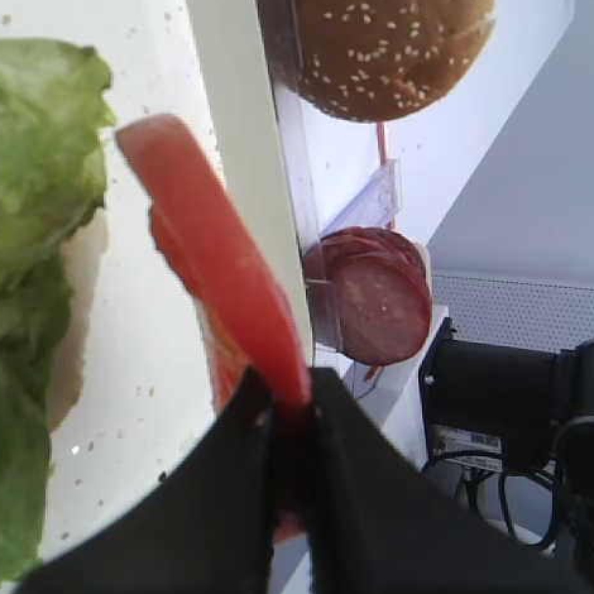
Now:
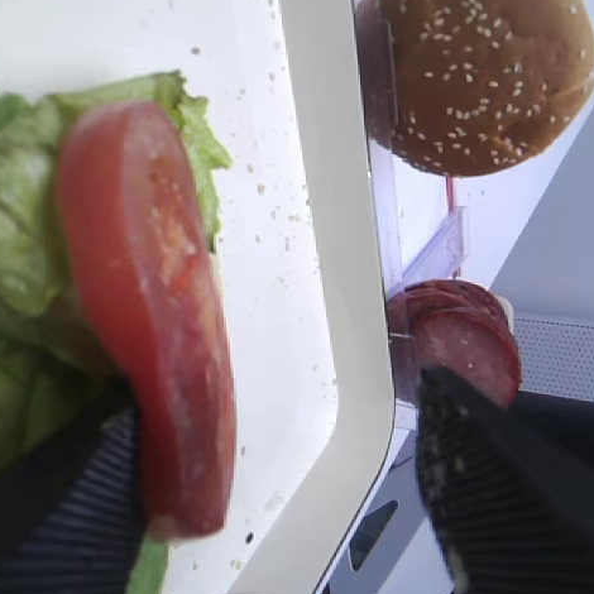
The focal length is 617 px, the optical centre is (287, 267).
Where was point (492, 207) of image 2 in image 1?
[429, 162]
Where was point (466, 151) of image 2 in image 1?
[371, 94]
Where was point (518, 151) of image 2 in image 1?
[421, 94]
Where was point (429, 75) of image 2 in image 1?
[328, 16]
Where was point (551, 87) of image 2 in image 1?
[448, 28]
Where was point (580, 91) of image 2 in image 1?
[477, 33]
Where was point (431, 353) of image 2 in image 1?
[348, 298]
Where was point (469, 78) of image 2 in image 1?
[367, 19]
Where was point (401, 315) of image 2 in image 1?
[319, 262]
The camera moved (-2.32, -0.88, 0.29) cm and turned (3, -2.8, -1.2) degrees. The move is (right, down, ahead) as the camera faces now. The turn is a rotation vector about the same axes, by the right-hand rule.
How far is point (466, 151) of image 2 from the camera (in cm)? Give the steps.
In image 1: (371, 94)
Lens distortion: small
With the camera's turn undone = (371, 94) rotated by (-3, 2.8, 1.2) degrees = (404, 129)
Parallax in x = 404 - 466 = -62 px
Pixels from centre = 404 - 287 = 117 px
Depth = (focal length · move right - pixels from centre · move ahead) / parallax = (617 · (-2.32) - 117 · 0.29) / (-62) = (-1431.44 - 33.93) / (-62) = -1465.37 / (-62) = 23.6 cm
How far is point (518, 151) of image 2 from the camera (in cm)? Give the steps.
In image 1: (421, 94)
Lens distortion: small
With the camera's turn undone = (421, 94) rotated by (-3, 2.8, 1.2) degrees = (454, 130)
Parallax in x = 454 - 518 = -64 px
Pixels from centre = 454 - 287 = 167 px
Depth = (focal length · move right - pixels from centre · move ahead) / parallax = (617 · (-2.32) - 167 · 0.29) / (-64) = (-1431.44 - 48.43) / (-64) = -1479.87 / (-64) = 23.1 cm
